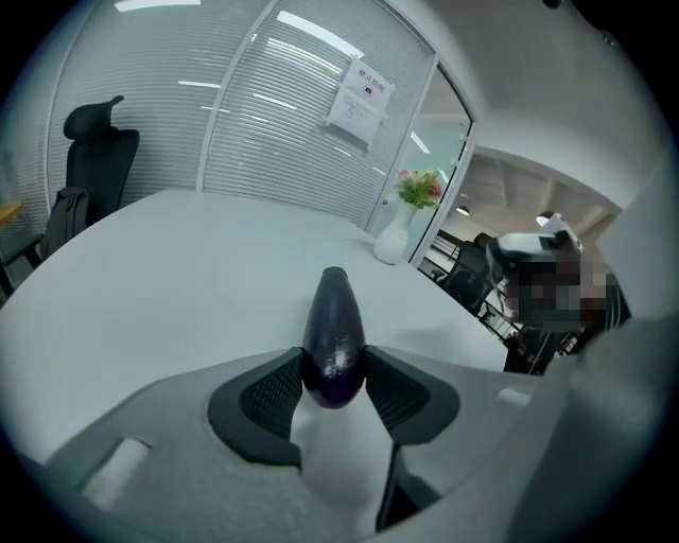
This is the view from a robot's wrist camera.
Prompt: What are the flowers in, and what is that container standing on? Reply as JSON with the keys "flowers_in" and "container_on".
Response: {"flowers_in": "white vase", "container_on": "white table"}

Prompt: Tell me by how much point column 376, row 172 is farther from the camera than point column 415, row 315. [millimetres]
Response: 699 millimeters.

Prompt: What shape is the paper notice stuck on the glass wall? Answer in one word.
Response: Rectangular

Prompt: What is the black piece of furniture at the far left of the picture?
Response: An office chair

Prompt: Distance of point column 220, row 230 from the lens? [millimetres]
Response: 346 millimeters.

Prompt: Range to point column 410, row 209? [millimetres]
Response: 452 millimeters.

